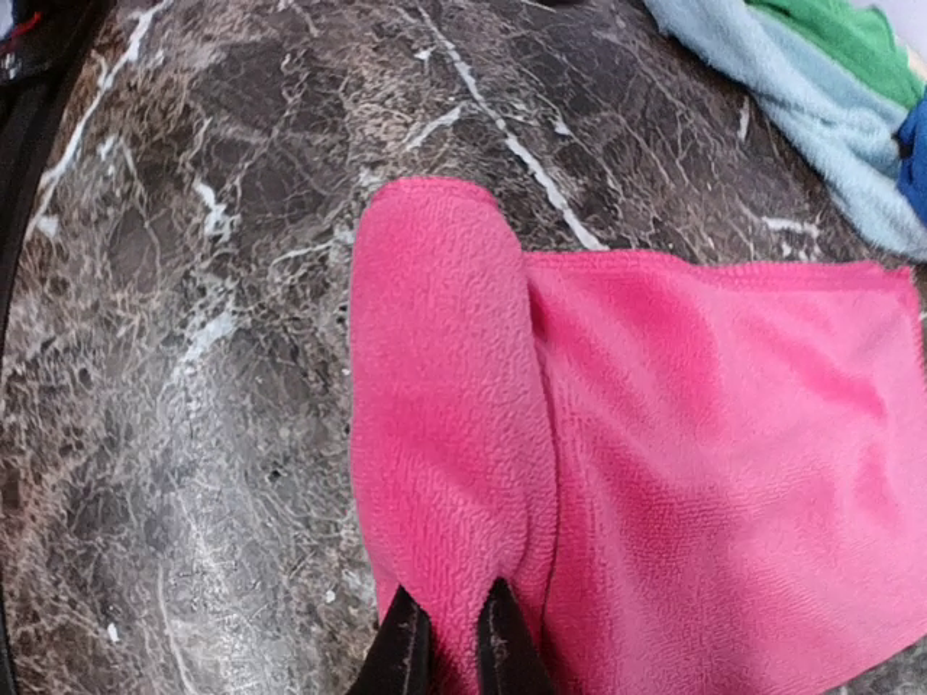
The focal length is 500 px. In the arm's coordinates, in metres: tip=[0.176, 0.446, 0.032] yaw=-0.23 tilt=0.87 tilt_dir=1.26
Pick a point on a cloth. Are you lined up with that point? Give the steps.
Cloth: pixel (837, 123)
Going straight down, the gripper lands at: (451, 600)
Offset right in the picture ≈ 0.199 m
Offset up in the picture ≈ 0.188 m
Picture right, in the arm's axes = (cos(yaw), sin(yaw)) = (cos(-0.23), sin(-0.23)) = (0.974, -0.228)
Picture up, in the arm's axes = (-sin(yaw), cos(yaw)) = (0.228, 0.974)
Move = offset right × picture right + offset up × picture up = 0.199 × (0.974, -0.228) + 0.188 × (0.228, 0.974) = (0.237, 0.138) m
New position = tip + move = (0.176, 0.446) + (0.237, 0.138) = (0.413, 0.584) m
Length of the move = √(0.237² + 0.138²) = 0.274 m
Lined up (within 0.02 m)? 0.274 ≥ 0.02, so no
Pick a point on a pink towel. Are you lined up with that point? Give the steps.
Pink towel: pixel (671, 445)
Going straight down, the gripper lands at: (451, 600)
Offset right in the picture ≈ 0.058 m
Offset up in the picture ≈ 0.034 m
Picture right, in the arm's axes = (cos(yaw), sin(yaw)) = (cos(-0.23), sin(-0.23)) = (0.974, -0.228)
Picture up, in the arm's axes = (-sin(yaw), cos(yaw)) = (0.228, 0.974)
Move = offset right × picture right + offset up × picture up = 0.058 × (0.974, -0.228) + 0.034 × (0.228, 0.974) = (0.064, 0.020) m
New position = tip + move = (0.176, 0.446) + (0.064, 0.020) = (0.240, 0.466) m
Length of the move = √(0.064² + 0.020²) = 0.067 m
Lined up (within 0.02 m)? 0.067 ≥ 0.02, so no
